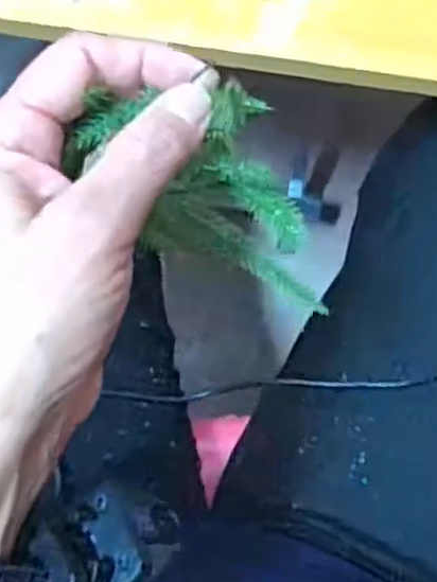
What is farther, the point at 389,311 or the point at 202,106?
the point at 389,311

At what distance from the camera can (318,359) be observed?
48.1 centimetres

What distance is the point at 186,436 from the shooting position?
49.4 cm

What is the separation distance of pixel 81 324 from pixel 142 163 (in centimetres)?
4.8

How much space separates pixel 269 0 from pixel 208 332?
0.526 m

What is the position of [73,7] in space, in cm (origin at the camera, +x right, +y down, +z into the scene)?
(-8.4, -16.4, 44.2)

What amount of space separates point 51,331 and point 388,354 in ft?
0.950

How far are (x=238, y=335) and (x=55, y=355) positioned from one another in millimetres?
720

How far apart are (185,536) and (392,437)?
0.467 feet

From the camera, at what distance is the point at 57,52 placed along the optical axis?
23.1 cm

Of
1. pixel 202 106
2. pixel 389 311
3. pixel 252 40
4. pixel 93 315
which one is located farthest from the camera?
pixel 389 311

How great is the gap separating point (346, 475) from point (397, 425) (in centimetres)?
3.8

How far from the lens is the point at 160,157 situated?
0.733ft

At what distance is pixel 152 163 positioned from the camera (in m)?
0.221

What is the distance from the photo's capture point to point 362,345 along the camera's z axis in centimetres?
46.9

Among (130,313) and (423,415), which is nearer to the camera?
(423,415)

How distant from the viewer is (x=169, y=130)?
0.745ft

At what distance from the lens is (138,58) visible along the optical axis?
0.238 metres

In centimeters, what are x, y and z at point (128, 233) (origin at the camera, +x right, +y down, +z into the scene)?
(-2.4, -1.6, 21.4)

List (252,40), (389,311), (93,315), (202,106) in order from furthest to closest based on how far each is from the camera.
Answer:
(389,311), (252,40), (202,106), (93,315)

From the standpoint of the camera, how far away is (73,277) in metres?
0.206

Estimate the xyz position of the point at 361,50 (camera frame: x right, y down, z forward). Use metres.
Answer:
(0.082, -0.138, 0.437)
